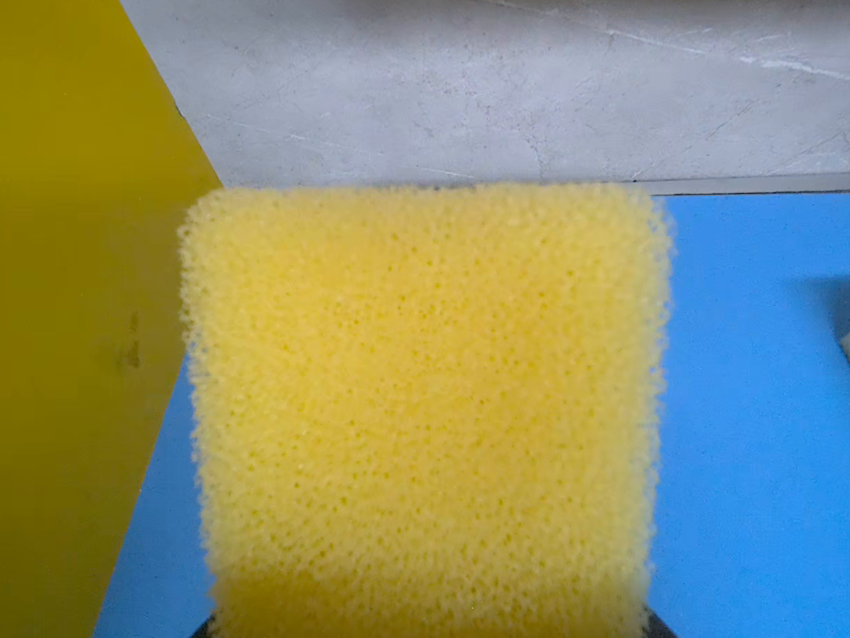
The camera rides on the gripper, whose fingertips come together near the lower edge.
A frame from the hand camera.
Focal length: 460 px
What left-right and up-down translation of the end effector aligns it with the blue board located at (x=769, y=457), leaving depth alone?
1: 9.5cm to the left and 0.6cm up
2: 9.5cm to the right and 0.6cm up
2
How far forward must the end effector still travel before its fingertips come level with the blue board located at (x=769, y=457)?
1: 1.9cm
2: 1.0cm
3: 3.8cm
3
